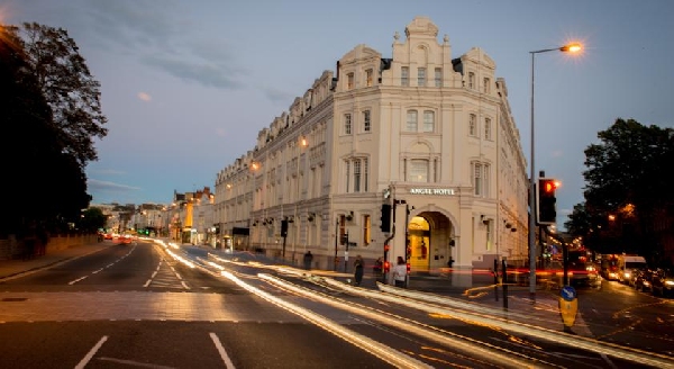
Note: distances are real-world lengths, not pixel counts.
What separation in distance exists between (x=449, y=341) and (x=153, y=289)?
44.9ft

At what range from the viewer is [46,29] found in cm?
4050

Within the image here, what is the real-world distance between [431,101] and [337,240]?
14.1m

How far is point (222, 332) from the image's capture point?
12055 millimetres

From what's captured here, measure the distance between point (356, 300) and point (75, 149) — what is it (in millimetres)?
32533

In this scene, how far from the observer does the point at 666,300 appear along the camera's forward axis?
95.5ft

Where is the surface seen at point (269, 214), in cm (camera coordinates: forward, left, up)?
(6906, 883, -387)

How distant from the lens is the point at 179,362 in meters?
8.95

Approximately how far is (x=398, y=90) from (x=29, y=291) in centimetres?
3116

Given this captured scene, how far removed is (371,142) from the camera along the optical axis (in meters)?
44.1

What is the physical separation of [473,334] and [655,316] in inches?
444

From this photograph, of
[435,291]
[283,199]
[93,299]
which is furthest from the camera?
[283,199]

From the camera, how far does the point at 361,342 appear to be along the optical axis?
37.2 ft

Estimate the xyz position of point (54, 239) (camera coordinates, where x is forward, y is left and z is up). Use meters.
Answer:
(57.22, 30.43, -5.87)

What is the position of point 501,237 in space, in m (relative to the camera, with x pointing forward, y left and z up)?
(46.88, -14.52, -4.71)

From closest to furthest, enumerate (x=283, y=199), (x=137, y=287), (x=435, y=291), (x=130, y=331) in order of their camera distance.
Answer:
(x=130, y=331) → (x=137, y=287) → (x=435, y=291) → (x=283, y=199)

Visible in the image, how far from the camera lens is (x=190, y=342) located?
10.8 m

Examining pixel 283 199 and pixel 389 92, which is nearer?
pixel 389 92

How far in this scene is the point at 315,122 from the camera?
53.1m

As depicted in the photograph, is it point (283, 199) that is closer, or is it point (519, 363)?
point (519, 363)

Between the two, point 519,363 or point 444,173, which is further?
point 444,173

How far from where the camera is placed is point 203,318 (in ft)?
46.1

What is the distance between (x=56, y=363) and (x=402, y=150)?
36.4m
